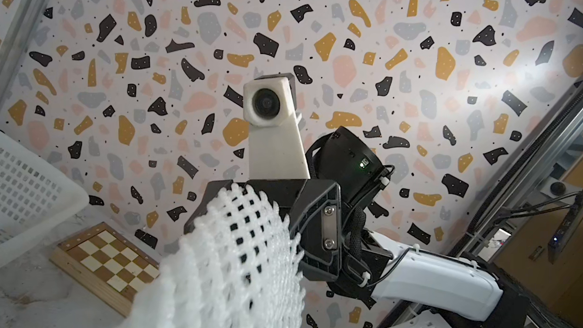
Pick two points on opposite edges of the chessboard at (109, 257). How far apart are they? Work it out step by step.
True size: about 11.1 cm
Edges: (86, 288), (125, 237)
Size in the image = sqrt((125 - 86)^2 + (288 - 237)^2) = 64 px
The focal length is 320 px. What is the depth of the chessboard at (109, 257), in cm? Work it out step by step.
Distance = focal length * true size / size in the image = 320 * 11.1 / 64 = 55.5 cm
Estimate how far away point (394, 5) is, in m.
0.66
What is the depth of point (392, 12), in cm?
65.7
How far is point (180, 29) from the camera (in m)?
0.68
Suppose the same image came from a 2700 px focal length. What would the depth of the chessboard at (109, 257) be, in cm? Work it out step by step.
Distance = focal length * true size / size in the image = 2700 * 11.1 / 64 = 468.3 cm
